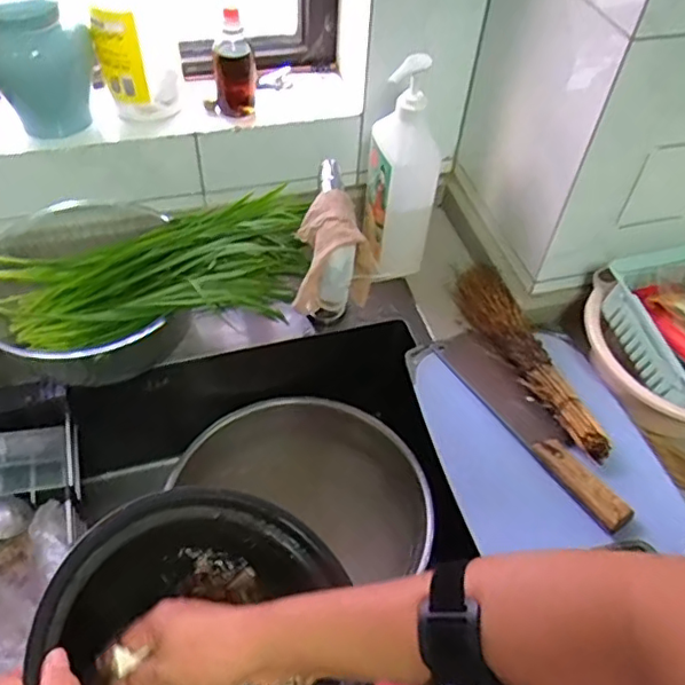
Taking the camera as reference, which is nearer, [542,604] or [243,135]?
[542,604]

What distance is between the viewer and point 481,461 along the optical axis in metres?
0.68

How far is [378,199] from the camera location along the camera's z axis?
81.0 cm

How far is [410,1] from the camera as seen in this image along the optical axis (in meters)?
0.74

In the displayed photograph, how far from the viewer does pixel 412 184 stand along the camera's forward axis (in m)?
0.77

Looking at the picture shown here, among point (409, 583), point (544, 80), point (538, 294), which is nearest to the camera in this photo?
point (409, 583)

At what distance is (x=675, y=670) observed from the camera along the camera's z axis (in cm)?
30.5

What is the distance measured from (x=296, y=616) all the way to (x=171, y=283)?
420 mm

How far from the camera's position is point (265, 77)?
867 millimetres

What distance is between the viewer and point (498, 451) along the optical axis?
690mm

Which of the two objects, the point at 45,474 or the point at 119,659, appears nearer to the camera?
the point at 119,659

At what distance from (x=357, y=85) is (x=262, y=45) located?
152 mm

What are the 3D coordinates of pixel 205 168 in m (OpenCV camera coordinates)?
(-0.180, -0.228, 0.841)

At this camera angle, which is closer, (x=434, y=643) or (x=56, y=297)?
(x=434, y=643)

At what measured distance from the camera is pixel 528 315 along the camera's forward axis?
0.83 meters

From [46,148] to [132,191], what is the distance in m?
0.11

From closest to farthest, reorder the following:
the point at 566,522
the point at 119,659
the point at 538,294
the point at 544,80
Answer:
the point at 119,659 → the point at 566,522 → the point at 544,80 → the point at 538,294

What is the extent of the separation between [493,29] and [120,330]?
0.56 metres

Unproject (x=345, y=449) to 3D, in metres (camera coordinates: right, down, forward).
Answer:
(0.004, 0.151, 0.902)

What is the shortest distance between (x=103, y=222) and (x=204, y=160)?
0.510 ft

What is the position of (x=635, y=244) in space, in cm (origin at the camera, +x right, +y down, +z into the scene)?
(36.1, -12.1, 78.8)

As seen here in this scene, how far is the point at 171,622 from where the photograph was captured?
418mm

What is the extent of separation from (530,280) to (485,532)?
32.9 centimetres
